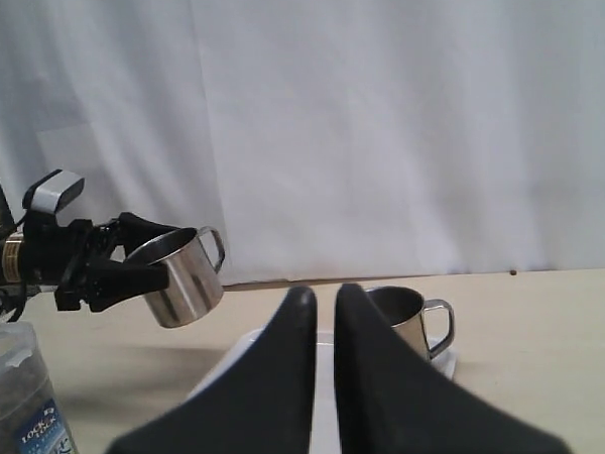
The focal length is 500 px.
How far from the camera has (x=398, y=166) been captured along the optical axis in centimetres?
64.9

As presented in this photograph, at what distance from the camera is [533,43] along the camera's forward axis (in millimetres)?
555

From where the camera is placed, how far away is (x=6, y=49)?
758 millimetres

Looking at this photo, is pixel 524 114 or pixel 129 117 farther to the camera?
pixel 129 117

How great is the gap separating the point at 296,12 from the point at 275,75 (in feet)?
0.268

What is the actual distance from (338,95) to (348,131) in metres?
0.049

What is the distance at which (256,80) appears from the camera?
0.661 metres

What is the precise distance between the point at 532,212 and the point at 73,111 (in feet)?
2.203

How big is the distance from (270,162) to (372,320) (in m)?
0.613

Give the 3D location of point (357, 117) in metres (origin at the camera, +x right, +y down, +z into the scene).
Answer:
(0.071, -0.142, 0.640)

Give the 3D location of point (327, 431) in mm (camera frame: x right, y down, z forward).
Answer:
(22, 182, 454)

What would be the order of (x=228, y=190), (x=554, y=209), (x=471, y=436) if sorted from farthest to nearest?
(x=228, y=190) → (x=554, y=209) → (x=471, y=436)

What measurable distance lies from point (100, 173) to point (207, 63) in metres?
0.261

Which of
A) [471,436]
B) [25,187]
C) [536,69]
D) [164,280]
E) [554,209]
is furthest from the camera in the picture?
[25,187]

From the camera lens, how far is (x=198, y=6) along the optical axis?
25.54 inches

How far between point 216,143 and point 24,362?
0.416m

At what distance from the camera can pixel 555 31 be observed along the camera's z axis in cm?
54.5

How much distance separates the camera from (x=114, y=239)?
48.9 cm

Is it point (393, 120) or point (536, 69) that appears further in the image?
point (393, 120)

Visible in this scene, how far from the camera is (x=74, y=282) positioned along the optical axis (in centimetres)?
42.5

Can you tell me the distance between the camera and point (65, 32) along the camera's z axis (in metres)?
0.719

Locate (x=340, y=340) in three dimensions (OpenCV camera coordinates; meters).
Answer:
(0.008, 0.023, 0.100)

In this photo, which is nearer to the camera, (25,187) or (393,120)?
(393,120)
